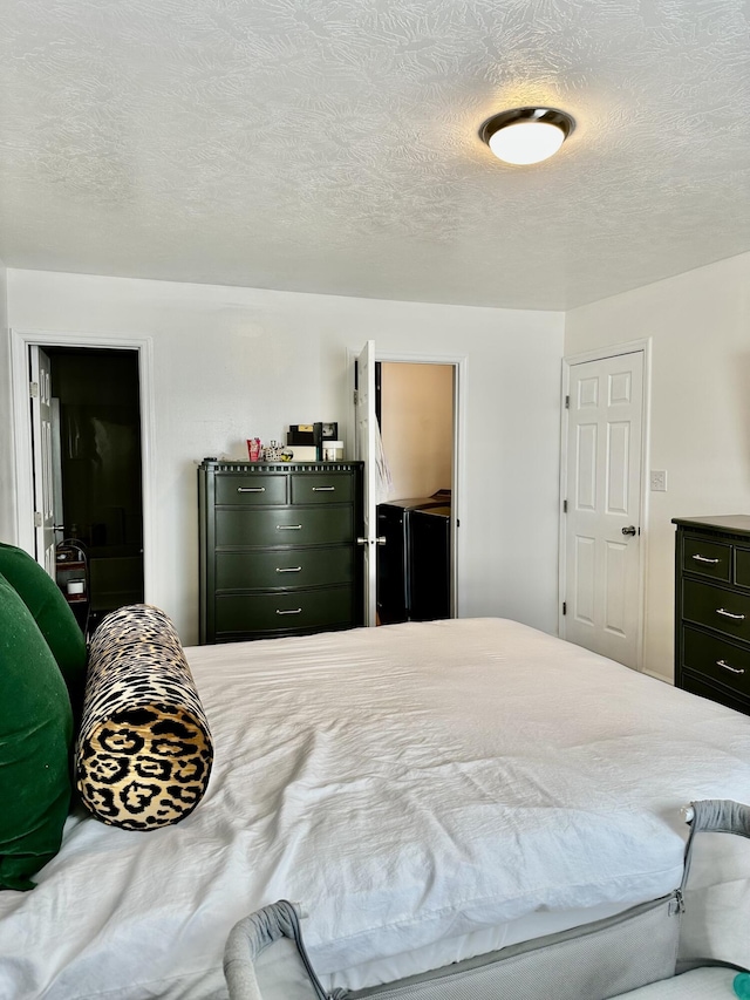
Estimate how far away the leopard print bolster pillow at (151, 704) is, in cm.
114.3
